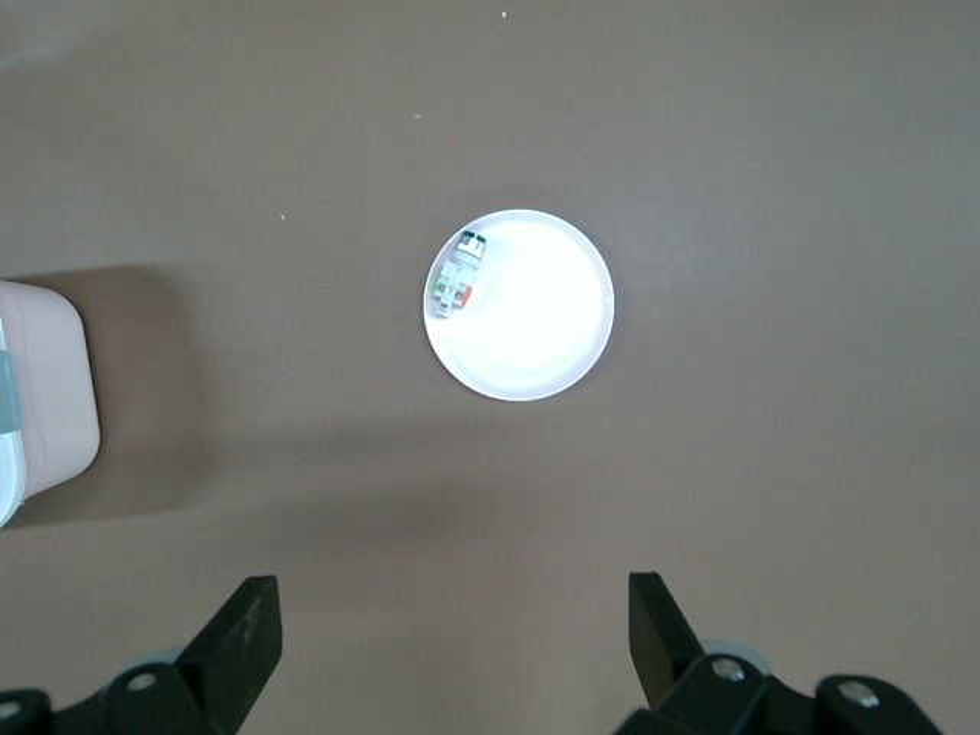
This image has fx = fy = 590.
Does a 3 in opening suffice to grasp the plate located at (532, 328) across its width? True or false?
False.

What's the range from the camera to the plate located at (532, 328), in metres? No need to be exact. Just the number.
0.59

